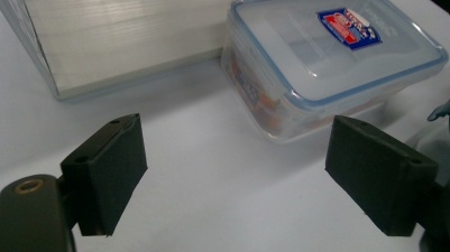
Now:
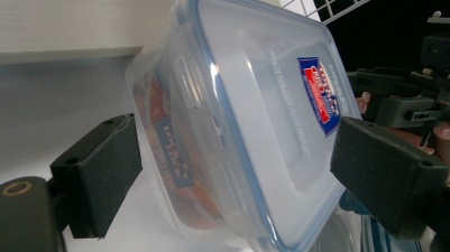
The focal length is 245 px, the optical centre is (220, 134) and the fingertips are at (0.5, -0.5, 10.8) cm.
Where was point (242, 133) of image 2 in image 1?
[269, 54]
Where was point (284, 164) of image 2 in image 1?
[303, 65]
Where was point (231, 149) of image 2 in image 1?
[264, 62]
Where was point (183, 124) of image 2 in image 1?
[245, 67]
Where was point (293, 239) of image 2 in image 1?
[315, 98]
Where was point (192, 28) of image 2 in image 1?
[233, 17]
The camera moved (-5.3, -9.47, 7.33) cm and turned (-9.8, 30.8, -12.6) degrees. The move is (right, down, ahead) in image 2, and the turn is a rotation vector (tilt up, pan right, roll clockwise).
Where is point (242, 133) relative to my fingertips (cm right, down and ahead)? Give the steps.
Same point in image 1: (269, 54)
Lens distortion: small
With the camera's turn undone = (269, 54) rotated by (9.8, -30.8, 12.6) degrees = (156, 0)
Shift in y = 0 - 133 = -133 px
Pixels from centre = 0 - 134 = -134 px
Depth = (focal length · move down - pixels from centre · move ahead) / shift = (245 · (-9.47) - (-134) · 7.33) / (-133) = (-2320.15 - (-982.22)) / (-133) = -1337.93 / (-133) = 10.1 cm
Right of the camera = (x - centre x) · depth / focal length = (242 - 220) · 10.1 / 245 = 0.9 cm
Down from the camera = (y - centre y) · depth / focal length = (133 - 134) · 10.1 / 245 = 0.0 cm
Offset = (right, down, depth) - fingertips = (0.9, 0.0, 10.1) - (0.5, -0.5, 10.8) = (0.4, 0.5, -0.7) cm
If I closed now, would that point be between the fingertips? yes
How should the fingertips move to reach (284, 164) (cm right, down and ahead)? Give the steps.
Same point in image 1: (303, 65)
Lens distortion: small
With the camera's turn undone = (303, 65) rotated by (9.8, -30.8, 12.6) degrees = (187, 27)
Shift in y = 27 - 164 = -137 px
Pixels from centre = 27 - 134 = -107 px
Depth = (focal length · move down - pixels from centre · move ahead) / shift = (245 · (-9.47) - (-107) · 7.33) / (-137) = (-2320.15 - (-784.31)) / (-137) = -1535.84 / (-137) = 11.2 cm
Right of the camera = (x - centre x) · depth / focal length = (284 - 220) · 11.2 / 245 = 2.9 cm
Down from the camera = (y - centre y) · depth / focal length = (164 - 134) · 11.2 / 245 = 1.4 cm
Offset = (right, down, depth) - fingertips = (2.9, 1.4, 11.2) - (0.5, -0.5, 10.8) = (2.4, 1.9, 0.4) cm
If I closed now, would that point be between the fingertips? no
